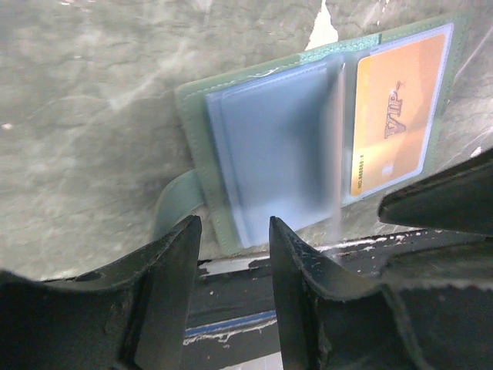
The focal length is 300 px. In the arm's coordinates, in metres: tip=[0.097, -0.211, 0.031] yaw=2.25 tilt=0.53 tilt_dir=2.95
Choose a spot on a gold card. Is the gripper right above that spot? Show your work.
Gold card: at (396, 79)
Spot straight below the gripper: (231, 201)
Error right in the image ≈ 0.096 m
Error up in the image ≈ 0.059 m
Image right, in the arm's axes = (cos(yaw), sin(yaw)) = (cos(2.25), sin(2.25)) = (-0.628, 0.778)
Image up, in the arm's axes = (-sin(yaw), cos(yaw)) = (-0.778, -0.628)
Move = error right × image right + error up × image up = 0.096 × (-0.628, 0.778) + 0.059 × (-0.778, -0.628) = (-0.106, 0.038) m
Target = tip + move = (0.097, -0.211) + (-0.106, 0.038) = (-0.009, -0.173) m
Distance to move = √((-0.106)² + 0.038²) = 0.113 m
Lined up (within 0.02 m)? 0.113 ≥ 0.02, so no
